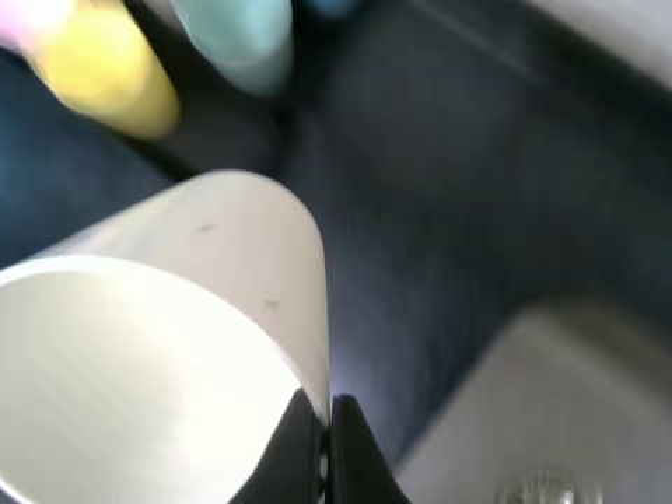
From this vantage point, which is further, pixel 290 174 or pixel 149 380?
pixel 290 174

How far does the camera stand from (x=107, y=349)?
0.374 feet

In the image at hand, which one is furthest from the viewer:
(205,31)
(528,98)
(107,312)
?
(528,98)

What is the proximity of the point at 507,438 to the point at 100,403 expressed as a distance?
29.8 centimetres

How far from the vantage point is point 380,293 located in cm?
32.8

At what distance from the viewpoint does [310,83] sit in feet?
1.058

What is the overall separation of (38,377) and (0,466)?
0.018m

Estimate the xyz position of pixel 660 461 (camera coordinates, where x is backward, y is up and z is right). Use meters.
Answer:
(-0.322, -0.147, 0.228)

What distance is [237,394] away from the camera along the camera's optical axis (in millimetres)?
122

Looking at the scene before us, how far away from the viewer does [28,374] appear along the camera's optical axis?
3.84 inches

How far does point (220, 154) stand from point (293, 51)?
0.293ft

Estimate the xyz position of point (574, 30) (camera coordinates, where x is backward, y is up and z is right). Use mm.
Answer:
(-308, 148, 159)

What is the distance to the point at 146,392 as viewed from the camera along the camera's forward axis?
117 millimetres

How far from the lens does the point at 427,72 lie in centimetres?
31.7

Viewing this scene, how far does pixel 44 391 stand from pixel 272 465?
0.067 m

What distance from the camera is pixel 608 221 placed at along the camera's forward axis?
31.5 cm

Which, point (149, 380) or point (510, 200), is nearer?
point (149, 380)
